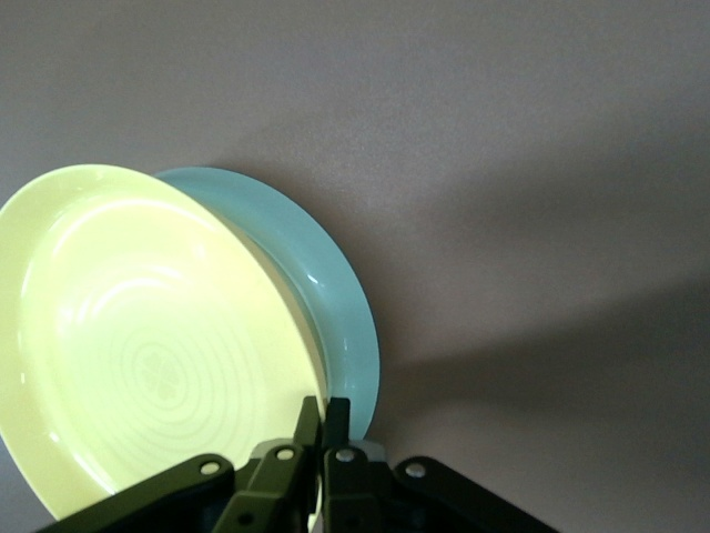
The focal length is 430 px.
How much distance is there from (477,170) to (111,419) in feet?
0.690

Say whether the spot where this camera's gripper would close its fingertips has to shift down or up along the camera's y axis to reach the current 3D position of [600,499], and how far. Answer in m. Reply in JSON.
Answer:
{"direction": "down", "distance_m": 0.036}

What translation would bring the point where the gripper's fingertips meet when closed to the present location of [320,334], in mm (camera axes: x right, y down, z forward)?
(-5, -32, 18)

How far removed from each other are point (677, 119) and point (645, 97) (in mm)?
13

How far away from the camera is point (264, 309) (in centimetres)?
17.7

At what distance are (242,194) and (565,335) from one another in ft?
0.485

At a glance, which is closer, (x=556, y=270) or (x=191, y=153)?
(x=556, y=270)

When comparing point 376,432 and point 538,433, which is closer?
point 538,433

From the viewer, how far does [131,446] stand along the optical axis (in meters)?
0.215

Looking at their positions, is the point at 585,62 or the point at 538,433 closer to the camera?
the point at 585,62

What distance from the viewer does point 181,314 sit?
188 millimetres

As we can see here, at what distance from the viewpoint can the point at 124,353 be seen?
0.662 ft

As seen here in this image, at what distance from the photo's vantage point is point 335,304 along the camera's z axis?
18.7 centimetres

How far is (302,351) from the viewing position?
0.584 feet

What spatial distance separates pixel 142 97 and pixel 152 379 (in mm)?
136

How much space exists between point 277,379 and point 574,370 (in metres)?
0.121

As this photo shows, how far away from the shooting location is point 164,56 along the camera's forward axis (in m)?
0.199

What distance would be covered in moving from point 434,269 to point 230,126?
11.2 cm

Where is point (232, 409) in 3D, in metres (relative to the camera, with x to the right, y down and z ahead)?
(-0.057, 0.064, 0.194)

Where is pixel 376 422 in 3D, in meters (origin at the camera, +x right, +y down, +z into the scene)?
(0.009, 0.073, 0.202)

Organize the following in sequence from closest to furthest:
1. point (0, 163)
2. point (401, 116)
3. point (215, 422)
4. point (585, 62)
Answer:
point (585, 62) → point (401, 116) → point (215, 422) → point (0, 163)

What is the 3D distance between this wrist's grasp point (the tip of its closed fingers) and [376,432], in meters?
0.047

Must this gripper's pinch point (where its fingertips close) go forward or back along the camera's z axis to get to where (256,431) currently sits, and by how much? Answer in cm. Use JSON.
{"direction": "forward", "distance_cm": 2.9}

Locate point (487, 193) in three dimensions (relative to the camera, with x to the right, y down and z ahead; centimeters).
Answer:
(5.0, -2.9, 16.7)

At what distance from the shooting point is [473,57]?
0.159 m

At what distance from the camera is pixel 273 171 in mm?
193

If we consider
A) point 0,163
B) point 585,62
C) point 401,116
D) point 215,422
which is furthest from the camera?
point 0,163
